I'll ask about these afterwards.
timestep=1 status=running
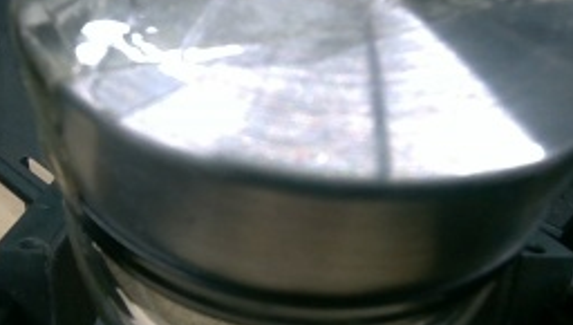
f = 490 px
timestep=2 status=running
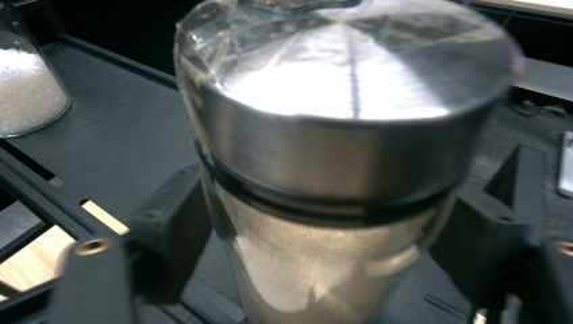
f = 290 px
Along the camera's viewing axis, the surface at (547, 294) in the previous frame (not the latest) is 3.1 in out.
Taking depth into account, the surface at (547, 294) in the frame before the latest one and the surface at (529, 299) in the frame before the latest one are 0.1 in apart.
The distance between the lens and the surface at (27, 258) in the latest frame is 17.8 in.
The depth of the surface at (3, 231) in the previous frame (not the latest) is 18.9 in.
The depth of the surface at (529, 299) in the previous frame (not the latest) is 3.1 in.
